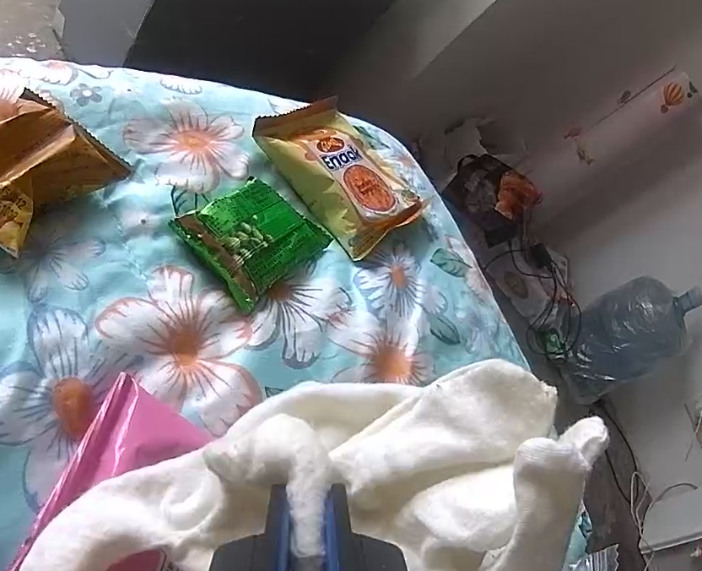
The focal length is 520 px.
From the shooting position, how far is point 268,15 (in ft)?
2.856

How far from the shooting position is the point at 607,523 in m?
1.260

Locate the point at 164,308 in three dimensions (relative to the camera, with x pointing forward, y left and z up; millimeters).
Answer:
(193, 72, -8)

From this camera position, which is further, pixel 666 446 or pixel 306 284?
pixel 666 446

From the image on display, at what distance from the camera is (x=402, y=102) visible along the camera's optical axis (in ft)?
4.161

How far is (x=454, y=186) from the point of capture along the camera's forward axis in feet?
4.238

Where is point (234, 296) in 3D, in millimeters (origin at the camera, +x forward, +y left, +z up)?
(219, 49, -4)

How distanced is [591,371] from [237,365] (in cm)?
142.4

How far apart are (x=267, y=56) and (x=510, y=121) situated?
931 millimetres

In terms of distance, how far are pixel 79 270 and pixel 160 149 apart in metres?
0.088

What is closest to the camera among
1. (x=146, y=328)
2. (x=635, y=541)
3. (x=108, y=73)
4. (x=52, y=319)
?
(x=52, y=319)

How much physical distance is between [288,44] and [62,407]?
1.003m

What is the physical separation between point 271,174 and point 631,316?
1317 mm

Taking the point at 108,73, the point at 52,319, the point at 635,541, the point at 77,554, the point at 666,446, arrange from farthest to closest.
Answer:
1. the point at 666,446
2. the point at 635,541
3. the point at 108,73
4. the point at 52,319
5. the point at 77,554

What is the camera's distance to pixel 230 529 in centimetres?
10.9

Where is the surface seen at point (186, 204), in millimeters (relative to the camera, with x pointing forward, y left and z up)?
(232, 75, 39)

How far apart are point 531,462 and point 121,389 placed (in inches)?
5.06

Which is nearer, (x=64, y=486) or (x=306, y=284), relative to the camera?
(x=64, y=486)

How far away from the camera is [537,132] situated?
5.127ft

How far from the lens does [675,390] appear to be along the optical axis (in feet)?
4.717

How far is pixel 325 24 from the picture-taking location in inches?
39.00

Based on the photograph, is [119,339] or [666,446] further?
[666,446]

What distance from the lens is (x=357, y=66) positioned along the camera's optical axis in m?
1.255
